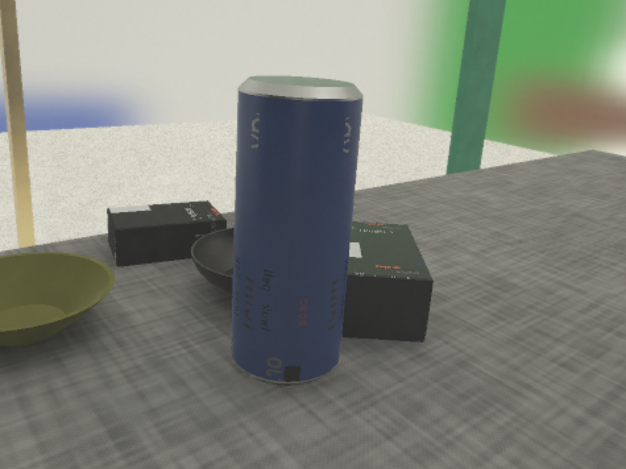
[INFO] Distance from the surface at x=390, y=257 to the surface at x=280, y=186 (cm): 11cm
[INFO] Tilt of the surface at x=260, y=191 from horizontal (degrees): 90°
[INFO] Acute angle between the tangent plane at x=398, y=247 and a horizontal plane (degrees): 0°
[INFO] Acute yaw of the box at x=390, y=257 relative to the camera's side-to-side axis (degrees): 90°
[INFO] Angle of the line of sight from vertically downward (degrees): 70°
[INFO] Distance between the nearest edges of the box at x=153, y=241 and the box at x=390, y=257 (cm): 8cm
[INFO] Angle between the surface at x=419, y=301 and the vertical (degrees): 0°
